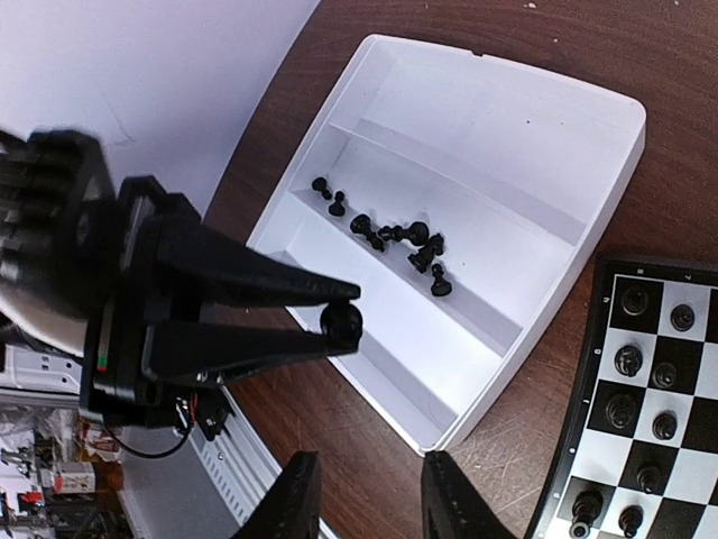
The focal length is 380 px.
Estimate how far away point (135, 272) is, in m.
0.121
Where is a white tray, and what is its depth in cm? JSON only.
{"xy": [512, 156], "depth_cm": 26.9}
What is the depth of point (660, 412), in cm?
16.3
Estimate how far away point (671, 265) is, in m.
0.176
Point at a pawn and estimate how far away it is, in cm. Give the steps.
Location: (442, 286)
Opposite edges: (441, 266), (441, 297)
Size in pixels = 297 − 266 = 31 px
True size ≈ 2.3 cm
Distance = focal length × true size ÷ size in pixels = 380 × 2.3 ÷ 31 = 28.2 cm
